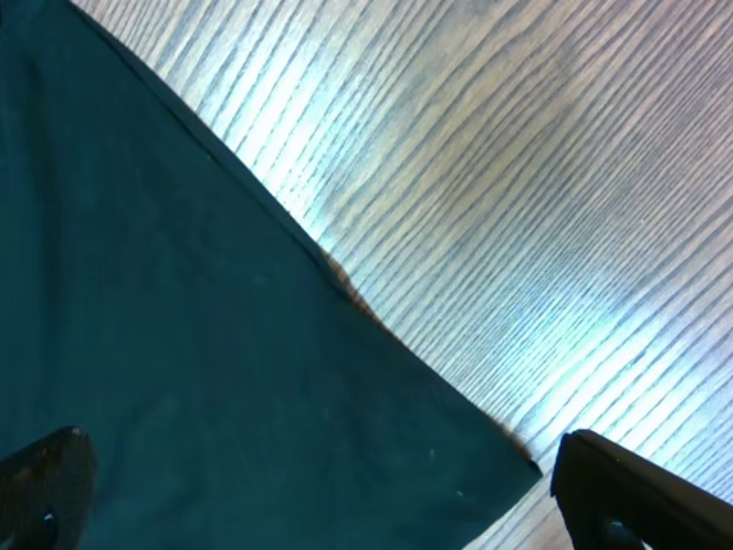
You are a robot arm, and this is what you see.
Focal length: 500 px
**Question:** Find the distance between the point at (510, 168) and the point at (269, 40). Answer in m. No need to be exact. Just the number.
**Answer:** 0.14

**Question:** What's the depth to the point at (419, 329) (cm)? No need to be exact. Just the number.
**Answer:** 29

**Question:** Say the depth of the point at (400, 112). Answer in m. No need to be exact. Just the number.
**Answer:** 0.26

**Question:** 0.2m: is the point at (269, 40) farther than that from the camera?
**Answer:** Yes

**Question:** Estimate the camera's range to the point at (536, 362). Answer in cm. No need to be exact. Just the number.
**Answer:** 30

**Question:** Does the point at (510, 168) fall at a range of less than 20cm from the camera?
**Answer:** No

